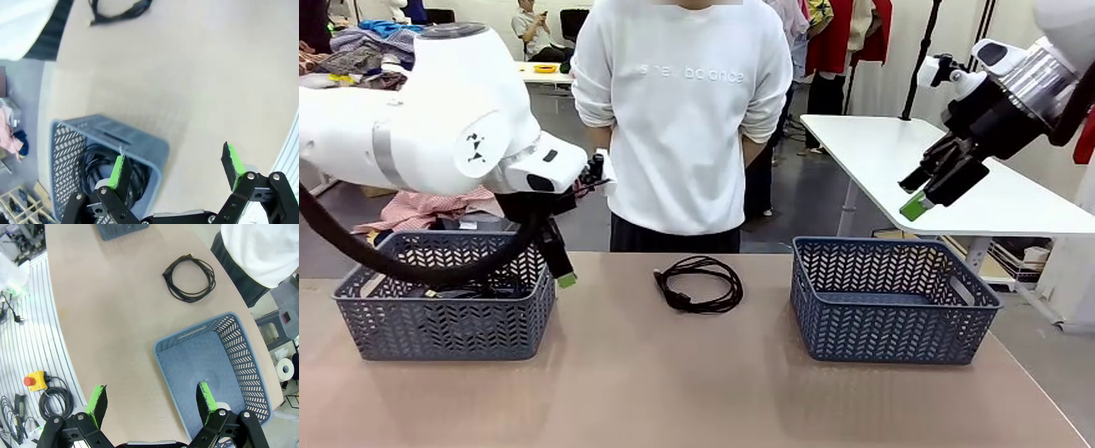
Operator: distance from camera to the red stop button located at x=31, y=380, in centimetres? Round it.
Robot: About 51 centimetres from the camera.
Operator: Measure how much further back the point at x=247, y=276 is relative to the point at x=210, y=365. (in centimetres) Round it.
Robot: The point at x=247, y=276 sits 7 centimetres further back.
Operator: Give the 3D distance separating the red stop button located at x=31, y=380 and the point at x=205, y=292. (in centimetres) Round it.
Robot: Just about 69 centimetres.
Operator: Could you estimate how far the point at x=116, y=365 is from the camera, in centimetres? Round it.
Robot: 47 centimetres.
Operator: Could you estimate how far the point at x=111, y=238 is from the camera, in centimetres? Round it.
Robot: Roughly 57 centimetres from the viewpoint.
